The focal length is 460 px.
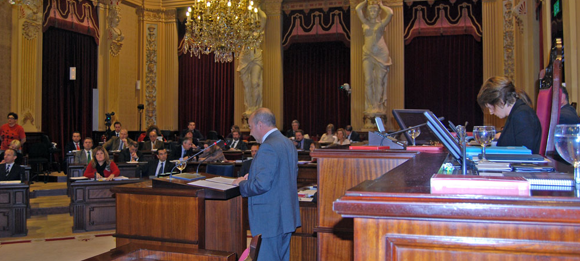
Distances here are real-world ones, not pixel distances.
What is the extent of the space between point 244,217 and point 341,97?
30.5ft

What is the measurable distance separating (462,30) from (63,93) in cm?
955

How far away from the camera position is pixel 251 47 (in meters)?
8.70

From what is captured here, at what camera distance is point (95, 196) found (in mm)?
5540

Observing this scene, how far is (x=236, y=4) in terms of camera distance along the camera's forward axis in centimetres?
809

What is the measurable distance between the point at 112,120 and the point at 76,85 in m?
1.16

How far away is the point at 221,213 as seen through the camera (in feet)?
10.3

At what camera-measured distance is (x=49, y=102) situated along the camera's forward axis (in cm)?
1010

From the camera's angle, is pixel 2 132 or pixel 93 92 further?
pixel 93 92

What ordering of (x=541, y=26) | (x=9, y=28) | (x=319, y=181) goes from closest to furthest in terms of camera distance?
(x=319, y=181) < (x=541, y=26) < (x=9, y=28)

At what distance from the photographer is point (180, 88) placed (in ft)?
42.8

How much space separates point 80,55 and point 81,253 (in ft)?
24.9

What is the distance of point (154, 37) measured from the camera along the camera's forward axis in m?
12.4

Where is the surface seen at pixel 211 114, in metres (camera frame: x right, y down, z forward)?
(-2.24, -0.46, 12.93)

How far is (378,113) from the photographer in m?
10.7

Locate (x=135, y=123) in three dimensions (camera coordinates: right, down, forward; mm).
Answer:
(-4099, -178, 12054)

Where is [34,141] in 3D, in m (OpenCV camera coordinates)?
(-5.23, 0.22, 9.31)

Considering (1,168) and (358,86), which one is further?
(358,86)

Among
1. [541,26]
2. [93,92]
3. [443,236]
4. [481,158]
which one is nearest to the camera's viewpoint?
[443,236]

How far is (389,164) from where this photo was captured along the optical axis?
2459 mm

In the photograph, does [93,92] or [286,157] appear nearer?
[286,157]

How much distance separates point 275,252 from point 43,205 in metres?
5.21

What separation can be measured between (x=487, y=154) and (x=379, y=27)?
29.6 feet
